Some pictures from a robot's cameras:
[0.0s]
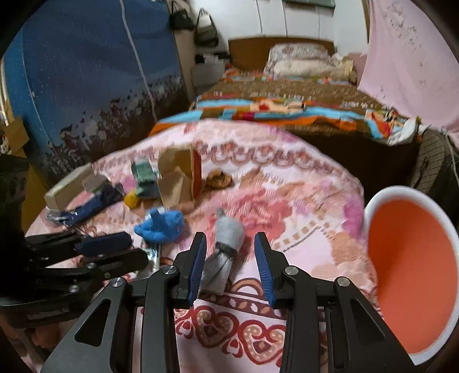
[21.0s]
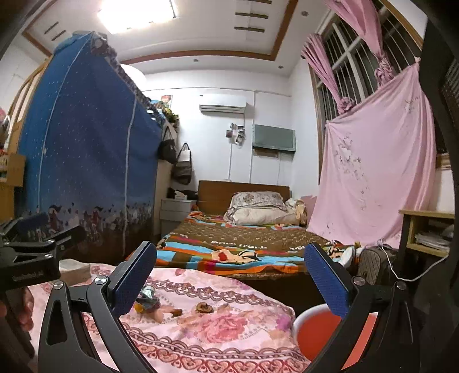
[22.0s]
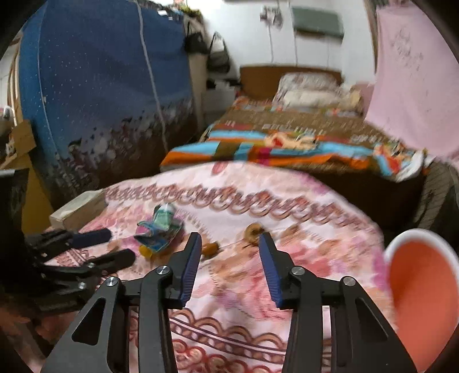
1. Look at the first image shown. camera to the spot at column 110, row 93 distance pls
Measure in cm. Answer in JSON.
{"answer_cm": 72.1}
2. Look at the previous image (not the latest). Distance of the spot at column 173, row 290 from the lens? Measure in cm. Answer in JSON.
{"answer_cm": 31.0}
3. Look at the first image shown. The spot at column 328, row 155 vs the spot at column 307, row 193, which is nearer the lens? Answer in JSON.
{"answer": "spot at column 307, row 193"}
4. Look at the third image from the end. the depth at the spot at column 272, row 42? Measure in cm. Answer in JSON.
{"answer_cm": 160.2}
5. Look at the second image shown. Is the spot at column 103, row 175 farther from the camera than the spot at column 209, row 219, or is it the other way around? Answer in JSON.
{"answer": "spot at column 209, row 219"}
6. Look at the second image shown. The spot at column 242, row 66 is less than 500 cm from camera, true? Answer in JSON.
{"answer": true}
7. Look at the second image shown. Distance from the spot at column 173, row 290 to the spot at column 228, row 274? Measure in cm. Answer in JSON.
{"answer_cm": 41.4}
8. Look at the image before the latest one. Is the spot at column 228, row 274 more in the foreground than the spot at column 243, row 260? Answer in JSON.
{"answer": true}
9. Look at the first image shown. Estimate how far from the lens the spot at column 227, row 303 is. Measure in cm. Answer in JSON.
{"answer_cm": 9.7}
